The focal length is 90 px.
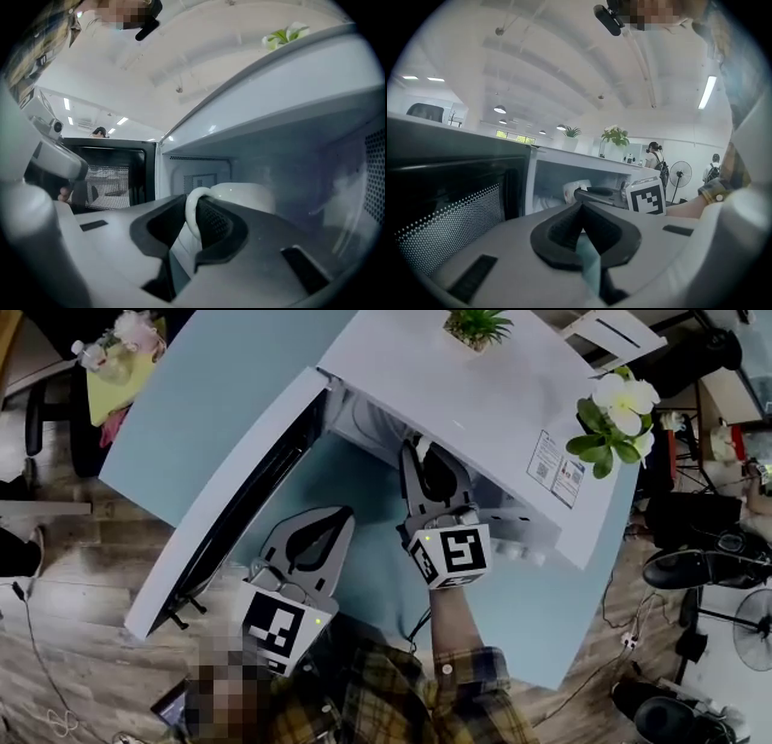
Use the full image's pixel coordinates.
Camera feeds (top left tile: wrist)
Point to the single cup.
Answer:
[243,196]

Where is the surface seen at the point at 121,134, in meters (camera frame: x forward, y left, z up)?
(4.210, 3.926, 0.927)

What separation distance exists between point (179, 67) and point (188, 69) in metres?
0.267

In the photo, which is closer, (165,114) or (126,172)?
(126,172)

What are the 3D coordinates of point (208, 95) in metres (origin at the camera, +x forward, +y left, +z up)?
(0.066, -0.013, 0.045)

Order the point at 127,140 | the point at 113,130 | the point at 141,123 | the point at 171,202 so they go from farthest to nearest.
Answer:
the point at 113,130
the point at 141,123
the point at 127,140
the point at 171,202

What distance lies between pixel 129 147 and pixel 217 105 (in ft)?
0.636

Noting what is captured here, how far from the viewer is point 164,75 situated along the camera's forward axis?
2.277 meters

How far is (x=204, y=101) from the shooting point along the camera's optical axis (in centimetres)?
7.2

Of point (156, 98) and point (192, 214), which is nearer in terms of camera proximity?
point (192, 214)

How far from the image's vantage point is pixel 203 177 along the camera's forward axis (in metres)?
0.271

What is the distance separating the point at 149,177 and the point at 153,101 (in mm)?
3339

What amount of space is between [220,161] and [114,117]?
16.323ft

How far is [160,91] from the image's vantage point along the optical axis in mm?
2824

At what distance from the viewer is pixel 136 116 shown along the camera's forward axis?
7.760 feet

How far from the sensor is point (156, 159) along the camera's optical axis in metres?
0.196

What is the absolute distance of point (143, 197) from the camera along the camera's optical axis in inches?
6.97

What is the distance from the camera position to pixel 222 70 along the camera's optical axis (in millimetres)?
2136
